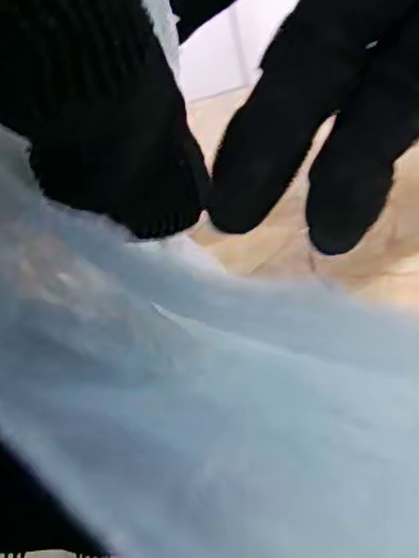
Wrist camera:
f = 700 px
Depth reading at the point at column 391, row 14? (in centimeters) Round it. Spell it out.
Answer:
sixteen centimetres
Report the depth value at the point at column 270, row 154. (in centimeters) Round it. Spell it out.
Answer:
sixteen centimetres
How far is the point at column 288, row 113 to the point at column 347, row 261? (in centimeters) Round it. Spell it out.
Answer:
eleven centimetres
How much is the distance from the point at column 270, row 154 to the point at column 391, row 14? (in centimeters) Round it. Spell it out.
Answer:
four centimetres
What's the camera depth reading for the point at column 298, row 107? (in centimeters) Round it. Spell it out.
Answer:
sixteen centimetres
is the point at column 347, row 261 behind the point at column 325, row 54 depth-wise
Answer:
yes
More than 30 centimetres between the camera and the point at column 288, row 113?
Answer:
no
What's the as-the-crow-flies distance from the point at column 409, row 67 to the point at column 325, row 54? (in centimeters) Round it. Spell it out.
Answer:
two centimetres
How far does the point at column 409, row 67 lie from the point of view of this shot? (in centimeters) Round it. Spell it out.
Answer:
sixteen centimetres
